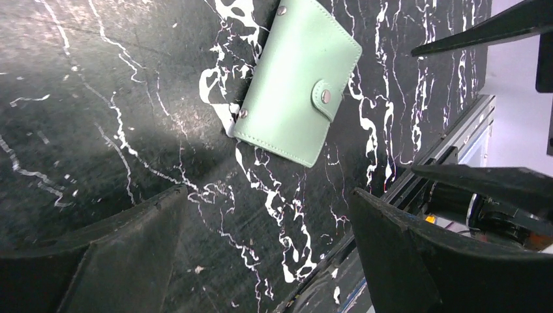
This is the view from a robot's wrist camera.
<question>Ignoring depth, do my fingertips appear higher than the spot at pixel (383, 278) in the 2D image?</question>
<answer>yes</answer>
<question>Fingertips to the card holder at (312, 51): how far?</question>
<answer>10.5 centimetres</answer>
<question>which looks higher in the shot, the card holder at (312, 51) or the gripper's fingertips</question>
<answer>the card holder at (312, 51)</answer>
